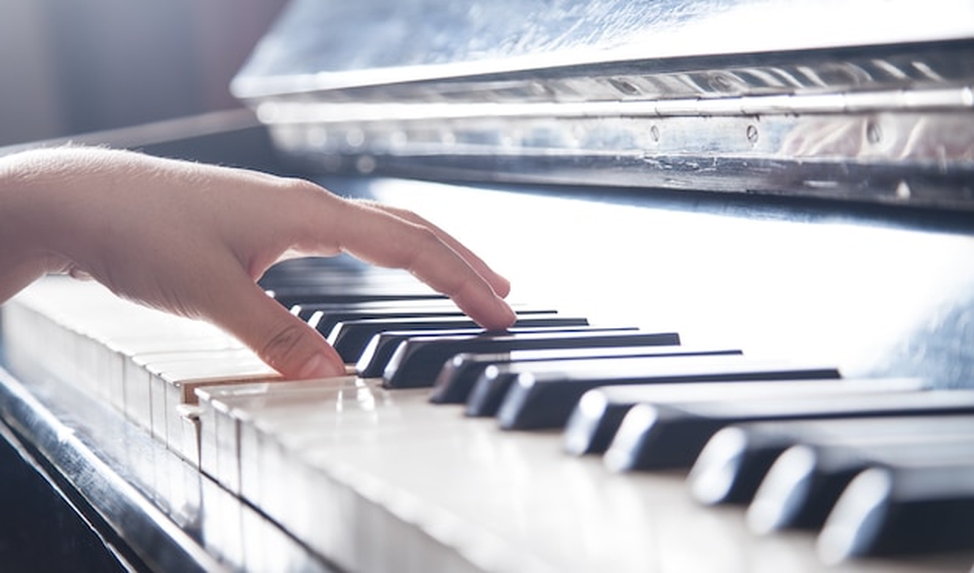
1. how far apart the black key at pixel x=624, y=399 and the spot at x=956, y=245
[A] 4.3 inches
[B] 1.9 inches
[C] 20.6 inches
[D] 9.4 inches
[A]
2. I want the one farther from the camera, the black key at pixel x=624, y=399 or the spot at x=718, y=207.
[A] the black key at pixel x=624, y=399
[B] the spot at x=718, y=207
[B]
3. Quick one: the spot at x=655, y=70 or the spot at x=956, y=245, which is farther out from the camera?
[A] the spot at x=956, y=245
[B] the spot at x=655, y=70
[B]
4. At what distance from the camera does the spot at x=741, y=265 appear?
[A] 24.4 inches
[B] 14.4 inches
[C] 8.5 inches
[A]
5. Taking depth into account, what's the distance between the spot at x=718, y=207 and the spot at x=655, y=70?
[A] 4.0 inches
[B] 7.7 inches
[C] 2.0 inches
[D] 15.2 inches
[C]
